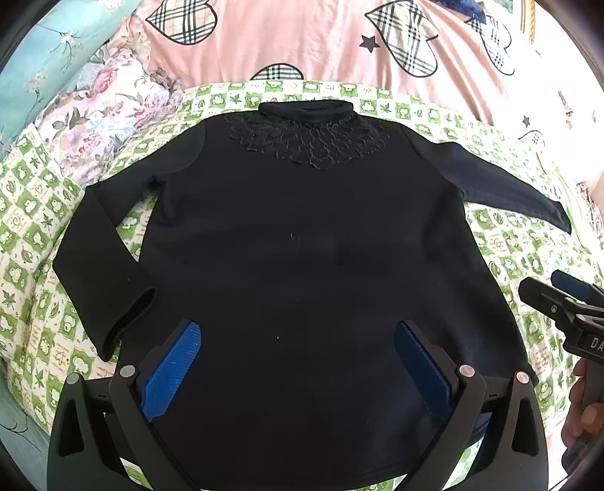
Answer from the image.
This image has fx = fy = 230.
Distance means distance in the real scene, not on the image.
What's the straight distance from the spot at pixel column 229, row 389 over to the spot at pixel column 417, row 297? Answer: 18.8 centimetres.
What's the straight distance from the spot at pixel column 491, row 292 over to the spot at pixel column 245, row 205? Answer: 30.8 centimetres.
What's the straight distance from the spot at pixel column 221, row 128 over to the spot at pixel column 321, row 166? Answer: 19.3 centimetres.
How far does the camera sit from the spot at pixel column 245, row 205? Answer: 26.2 centimetres.
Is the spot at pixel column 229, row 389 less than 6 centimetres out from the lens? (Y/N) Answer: N.
